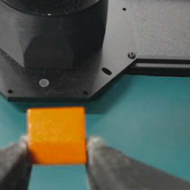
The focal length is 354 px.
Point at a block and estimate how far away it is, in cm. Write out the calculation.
Position in the image: (56, 134)
Endpoints: (28, 137), (85, 134)
Span in pixels = √((85 − 28)² + (137 − 134)²) = 57 px
Physical span ≈ 2.5 cm
Distance from the camera = focal length × physical span / span in pixels = 354 × 2.5 / 57 = 15.5 cm
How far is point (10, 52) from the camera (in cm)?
35.0
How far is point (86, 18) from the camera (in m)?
0.308
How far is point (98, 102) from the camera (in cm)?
36.5
